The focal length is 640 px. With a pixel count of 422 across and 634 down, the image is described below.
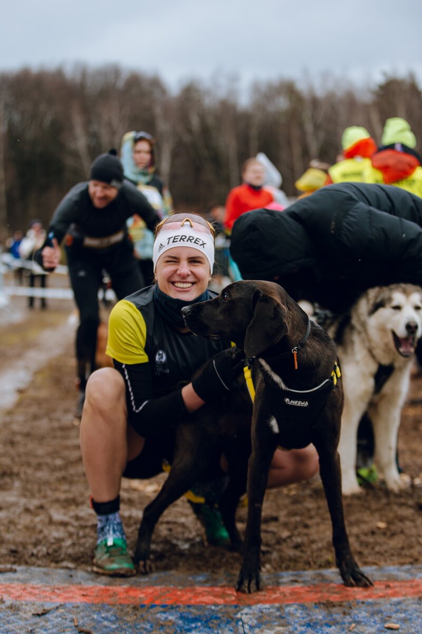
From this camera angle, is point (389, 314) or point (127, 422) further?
point (389, 314)

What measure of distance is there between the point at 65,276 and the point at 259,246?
22.7 meters

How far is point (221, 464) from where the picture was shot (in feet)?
9.49

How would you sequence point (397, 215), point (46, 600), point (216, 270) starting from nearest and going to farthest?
point (46, 600), point (397, 215), point (216, 270)

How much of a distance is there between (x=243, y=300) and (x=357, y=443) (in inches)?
89.4

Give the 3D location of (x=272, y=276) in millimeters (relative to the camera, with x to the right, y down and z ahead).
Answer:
(309, -203, 3219)

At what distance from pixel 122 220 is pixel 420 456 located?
2.81m

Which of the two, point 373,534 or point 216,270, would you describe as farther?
point 216,270

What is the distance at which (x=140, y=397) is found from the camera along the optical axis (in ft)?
8.87

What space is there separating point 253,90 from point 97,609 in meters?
44.7

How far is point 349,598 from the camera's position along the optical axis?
7.60ft

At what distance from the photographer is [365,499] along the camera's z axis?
149 inches

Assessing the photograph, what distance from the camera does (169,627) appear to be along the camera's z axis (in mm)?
2127

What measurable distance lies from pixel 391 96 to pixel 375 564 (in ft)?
110

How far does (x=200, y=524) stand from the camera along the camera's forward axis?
336 cm

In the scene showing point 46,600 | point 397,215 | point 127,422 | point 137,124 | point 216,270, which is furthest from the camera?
point 137,124

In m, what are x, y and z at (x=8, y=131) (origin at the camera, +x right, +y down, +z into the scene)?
(-12.31, -11.22, 38.81)

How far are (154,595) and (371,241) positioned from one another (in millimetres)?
1867

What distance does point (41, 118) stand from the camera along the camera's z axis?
3944cm

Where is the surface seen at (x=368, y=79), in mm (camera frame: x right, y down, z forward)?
(9862, -14851, 40062)

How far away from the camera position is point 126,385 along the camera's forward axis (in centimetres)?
275

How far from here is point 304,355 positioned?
2.36m

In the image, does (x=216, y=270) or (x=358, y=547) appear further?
(x=216, y=270)
